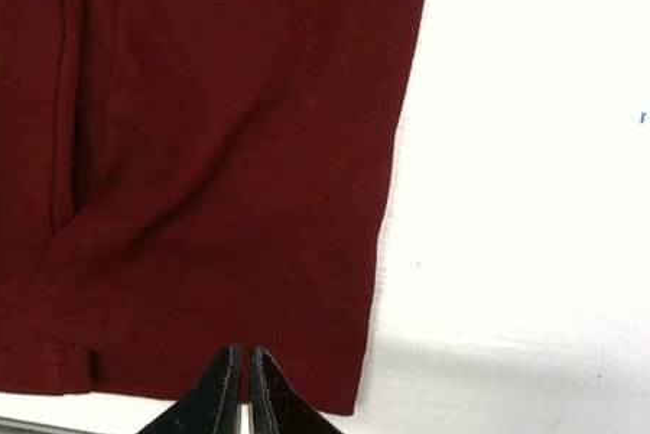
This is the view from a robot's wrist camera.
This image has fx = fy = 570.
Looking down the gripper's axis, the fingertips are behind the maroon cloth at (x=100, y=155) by 98 millimetres.
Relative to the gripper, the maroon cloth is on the left.
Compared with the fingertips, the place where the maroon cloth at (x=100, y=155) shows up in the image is higher.
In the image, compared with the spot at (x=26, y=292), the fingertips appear lower.
